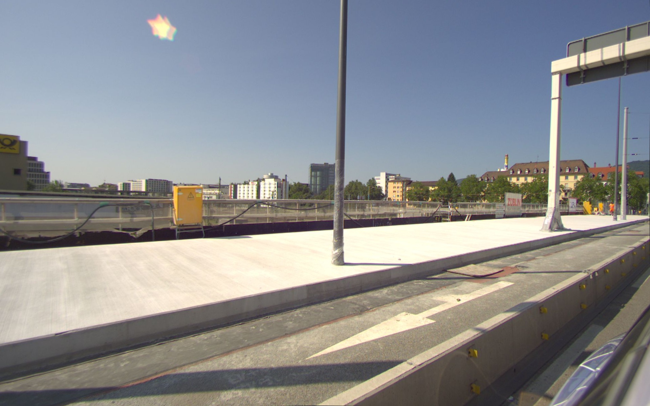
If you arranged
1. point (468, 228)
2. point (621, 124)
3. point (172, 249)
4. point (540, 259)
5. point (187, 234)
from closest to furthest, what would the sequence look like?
1. point (172, 249)
2. point (540, 259)
3. point (187, 234)
4. point (468, 228)
5. point (621, 124)

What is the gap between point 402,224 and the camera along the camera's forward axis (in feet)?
50.5

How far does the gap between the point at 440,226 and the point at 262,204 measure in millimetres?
8109

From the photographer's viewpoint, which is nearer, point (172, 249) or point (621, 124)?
point (172, 249)

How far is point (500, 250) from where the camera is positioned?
9765 millimetres

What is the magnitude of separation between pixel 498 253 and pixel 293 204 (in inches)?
270

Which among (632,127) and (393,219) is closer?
(393,219)

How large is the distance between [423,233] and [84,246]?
10.1m

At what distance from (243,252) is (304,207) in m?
5.46

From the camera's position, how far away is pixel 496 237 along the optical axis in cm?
1169

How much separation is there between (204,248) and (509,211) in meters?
24.5

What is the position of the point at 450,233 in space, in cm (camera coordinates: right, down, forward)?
(474, 122, 1228)

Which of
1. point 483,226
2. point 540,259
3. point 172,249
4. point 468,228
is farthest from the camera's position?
point 483,226

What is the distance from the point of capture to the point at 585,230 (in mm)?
16103

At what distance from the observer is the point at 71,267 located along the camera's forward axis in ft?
18.8

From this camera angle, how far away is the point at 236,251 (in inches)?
297

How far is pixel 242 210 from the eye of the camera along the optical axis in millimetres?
11085

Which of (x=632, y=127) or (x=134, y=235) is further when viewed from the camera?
(x=632, y=127)

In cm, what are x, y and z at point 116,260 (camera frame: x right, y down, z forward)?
(-385, 111, 634)

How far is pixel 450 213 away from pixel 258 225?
13.1m

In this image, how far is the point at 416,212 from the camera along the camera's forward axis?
17634 millimetres

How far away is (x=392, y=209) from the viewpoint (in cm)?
1641

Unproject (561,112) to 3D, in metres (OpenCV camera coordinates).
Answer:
(11.22, -3.87, 15.64)
